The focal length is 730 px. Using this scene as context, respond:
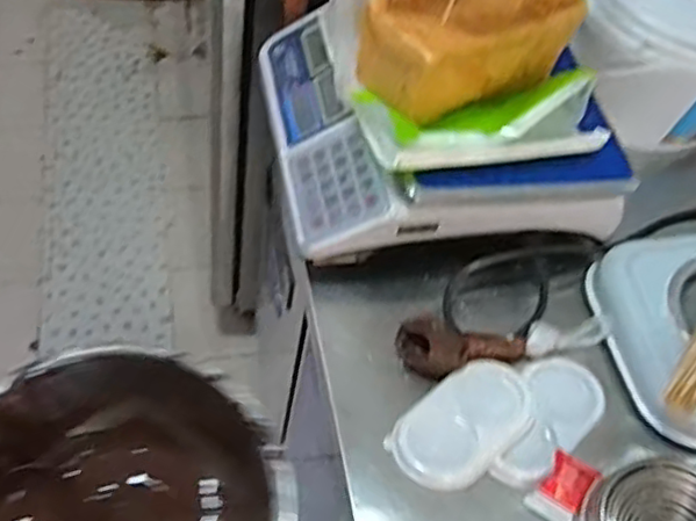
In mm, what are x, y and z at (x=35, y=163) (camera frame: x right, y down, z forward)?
(-803, -251, 1792)

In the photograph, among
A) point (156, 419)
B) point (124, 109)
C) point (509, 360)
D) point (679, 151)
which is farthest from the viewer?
point (124, 109)

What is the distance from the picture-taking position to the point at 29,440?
0.43 m

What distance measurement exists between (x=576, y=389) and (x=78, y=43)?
1.86 metres

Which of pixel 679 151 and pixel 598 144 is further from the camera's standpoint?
pixel 679 151

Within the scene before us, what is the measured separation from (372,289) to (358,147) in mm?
151

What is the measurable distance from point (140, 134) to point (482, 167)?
4.559 ft

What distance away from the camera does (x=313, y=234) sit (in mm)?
741

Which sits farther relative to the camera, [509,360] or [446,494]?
[509,360]

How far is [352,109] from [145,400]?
0.42 metres

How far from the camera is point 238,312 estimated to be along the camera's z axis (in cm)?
147.3

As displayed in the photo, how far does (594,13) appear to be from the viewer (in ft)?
2.92

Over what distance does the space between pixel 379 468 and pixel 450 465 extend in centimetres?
6.3

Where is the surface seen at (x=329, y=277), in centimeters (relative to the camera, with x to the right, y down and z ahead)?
(-2.5, 2.1, 81.0)

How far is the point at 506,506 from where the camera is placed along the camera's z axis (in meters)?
0.66

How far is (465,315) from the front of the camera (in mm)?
806

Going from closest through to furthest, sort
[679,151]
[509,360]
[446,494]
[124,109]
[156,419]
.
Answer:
[156,419], [446,494], [509,360], [679,151], [124,109]

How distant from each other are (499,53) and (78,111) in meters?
1.49

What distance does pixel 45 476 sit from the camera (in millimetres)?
429

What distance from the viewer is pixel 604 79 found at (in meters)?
0.90

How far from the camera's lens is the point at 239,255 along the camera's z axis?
136.0 centimetres

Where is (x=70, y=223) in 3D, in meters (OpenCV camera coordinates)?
(-0.681, -0.092, 1.707)

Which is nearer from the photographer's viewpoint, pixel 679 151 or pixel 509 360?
pixel 509 360
